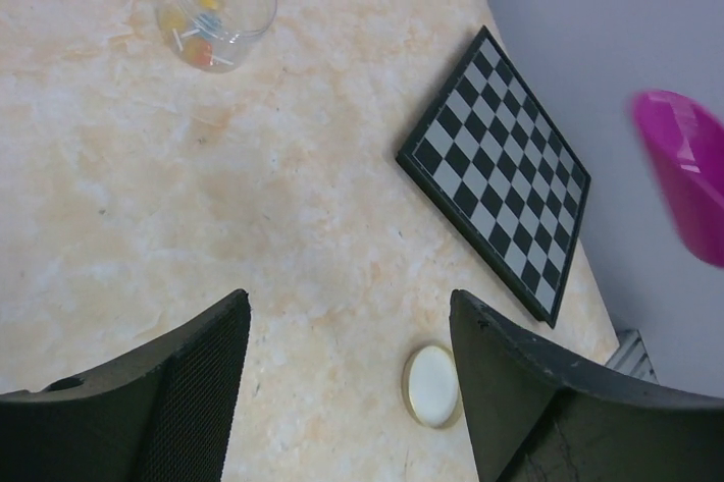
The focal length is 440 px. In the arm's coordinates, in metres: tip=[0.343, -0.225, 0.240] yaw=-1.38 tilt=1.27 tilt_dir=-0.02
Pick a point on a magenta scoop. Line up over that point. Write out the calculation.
Magenta scoop: at (716, 182)
Going straight down, the gripper lands at: (178, 353)
Offset right in the image ≈ 0.170 m
Offset up in the image ≈ 0.067 m
Image right, in the arm's axes = (cos(yaw), sin(yaw)) = (cos(-1.38), sin(-1.38)) = (0.190, -0.982)
Image up, in the arm's axes = (-sin(yaw), cos(yaw)) = (0.982, 0.190)
Move = offset right × image right + offset up × image up = 0.170 × (0.190, -0.982) + 0.067 × (0.982, 0.190) = (0.098, -0.154) m
New position = tip + move = (0.343, -0.225) + (0.098, -0.154) = (0.441, -0.379) m
Distance to move = √(0.098² + (-0.154)²) = 0.183 m
Lined up already (within 0.02 m)? 0.183 ≥ 0.02, so no
